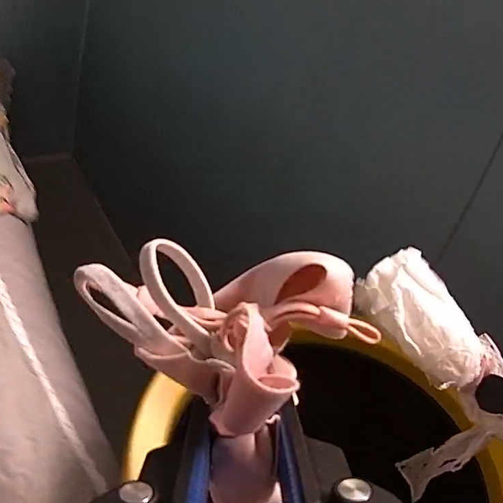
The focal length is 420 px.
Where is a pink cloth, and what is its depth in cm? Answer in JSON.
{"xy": [223, 342], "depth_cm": 10.4}
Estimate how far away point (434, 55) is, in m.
0.336
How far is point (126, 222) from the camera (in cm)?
114.7
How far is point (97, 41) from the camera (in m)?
1.134
